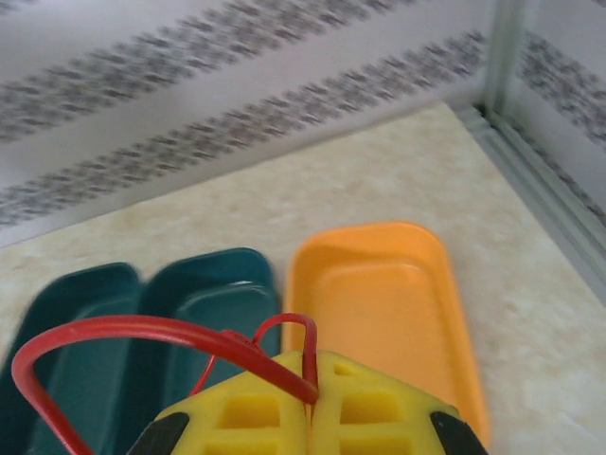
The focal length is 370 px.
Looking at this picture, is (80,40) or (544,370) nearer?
(544,370)

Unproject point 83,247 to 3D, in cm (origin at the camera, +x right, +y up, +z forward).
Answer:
(-35.6, -2.6, 59.9)

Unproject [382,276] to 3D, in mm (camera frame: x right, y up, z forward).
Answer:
(93, -53, 438)

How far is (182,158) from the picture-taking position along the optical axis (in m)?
0.587

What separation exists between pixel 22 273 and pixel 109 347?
0.260 m

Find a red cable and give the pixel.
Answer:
(143, 332)

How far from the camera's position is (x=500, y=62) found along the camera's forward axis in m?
0.534

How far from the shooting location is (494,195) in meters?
0.470

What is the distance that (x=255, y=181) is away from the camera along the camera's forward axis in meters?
0.594

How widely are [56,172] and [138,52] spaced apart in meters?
0.241

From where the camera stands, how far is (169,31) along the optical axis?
44.8 centimetres

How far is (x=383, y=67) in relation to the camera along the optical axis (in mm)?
534

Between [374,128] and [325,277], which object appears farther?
[374,128]

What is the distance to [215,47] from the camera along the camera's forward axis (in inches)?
18.62

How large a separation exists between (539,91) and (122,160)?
1.994 ft

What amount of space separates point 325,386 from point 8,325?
2.126ft

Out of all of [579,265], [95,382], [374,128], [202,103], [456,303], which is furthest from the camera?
[374,128]

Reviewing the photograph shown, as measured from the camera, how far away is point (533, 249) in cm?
41.6
